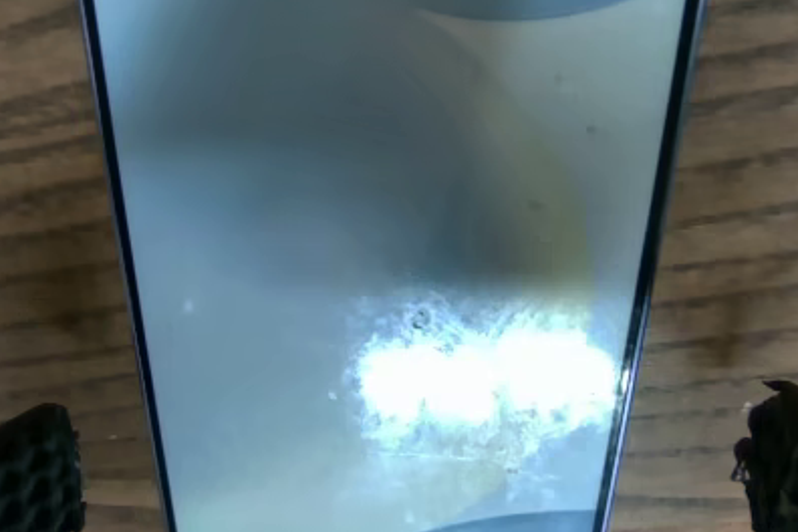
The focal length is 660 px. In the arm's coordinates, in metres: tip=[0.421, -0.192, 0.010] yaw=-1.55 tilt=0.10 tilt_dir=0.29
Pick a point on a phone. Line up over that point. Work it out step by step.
Phone: pixel (395, 17)
Where the gripper would land: (389, 412)
Gap right in the picture ≈ 0.000 m
Gap up in the picture ≈ 0.059 m
Picture right, in the arm's axes = (cos(yaw), sin(yaw)) = (cos(-1.55), sin(-1.55)) = (0.021, -1.000)
Picture up, in the arm's axes = (-sin(yaw), cos(yaw)) = (1.000, 0.021)
Move = gap right × picture right + gap up × picture up = 0.000 × (0.021, -1.000) + 0.059 × (1.000, 0.021) = (0.059, 0.001) m
Target = tip + move = (0.421, -0.192) + (0.059, 0.001) = (0.480, -0.191) m
Length of the move = √(0.059² + 0.001²) = 0.059 m
Lined up to begin with (within 0.02 m)? 0.059 ≥ 0.02, so no
